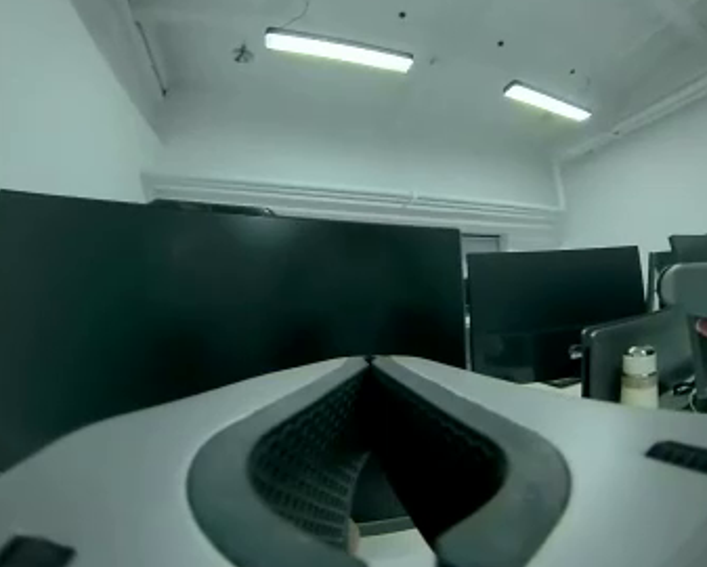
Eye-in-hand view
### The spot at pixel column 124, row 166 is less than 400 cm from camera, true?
yes

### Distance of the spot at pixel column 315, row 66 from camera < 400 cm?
yes

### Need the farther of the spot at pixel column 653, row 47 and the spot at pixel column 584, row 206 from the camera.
the spot at pixel column 584, row 206

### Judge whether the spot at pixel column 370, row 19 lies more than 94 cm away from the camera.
yes

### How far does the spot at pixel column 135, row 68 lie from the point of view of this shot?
approximately 215 cm

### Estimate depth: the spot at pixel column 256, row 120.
approximately 302 cm

